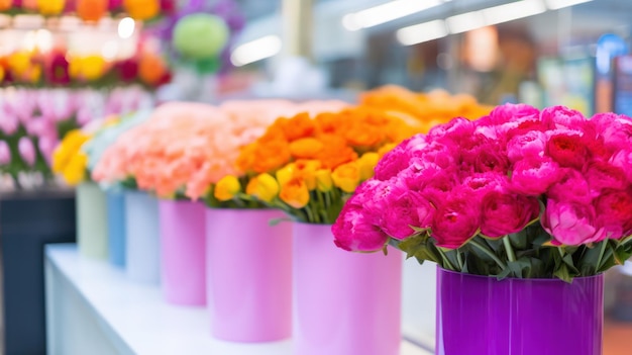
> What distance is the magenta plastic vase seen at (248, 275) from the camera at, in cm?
~216.4 cm
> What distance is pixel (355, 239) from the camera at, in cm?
~171.4 cm
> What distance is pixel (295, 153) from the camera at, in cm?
~199.2 cm
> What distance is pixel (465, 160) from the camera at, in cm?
~168.3 cm
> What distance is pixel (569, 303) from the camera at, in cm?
~169.0 cm
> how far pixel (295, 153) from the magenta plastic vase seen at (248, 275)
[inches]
~11.3 in
